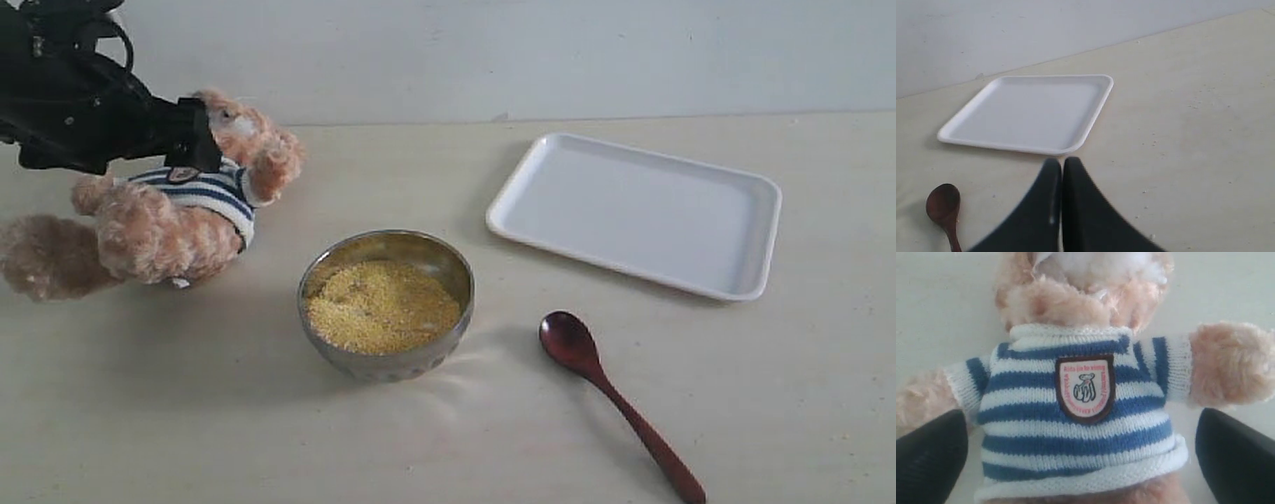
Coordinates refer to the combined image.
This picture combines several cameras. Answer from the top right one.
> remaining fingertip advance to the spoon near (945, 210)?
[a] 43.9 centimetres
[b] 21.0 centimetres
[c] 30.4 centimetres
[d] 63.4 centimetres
[b] 21.0 centimetres
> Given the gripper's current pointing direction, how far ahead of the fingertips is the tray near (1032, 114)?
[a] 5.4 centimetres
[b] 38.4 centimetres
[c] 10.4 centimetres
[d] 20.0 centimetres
[b] 38.4 centimetres
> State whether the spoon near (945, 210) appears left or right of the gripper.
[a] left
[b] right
[a] left
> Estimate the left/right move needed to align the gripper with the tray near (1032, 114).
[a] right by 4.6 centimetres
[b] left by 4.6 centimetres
[b] left by 4.6 centimetres
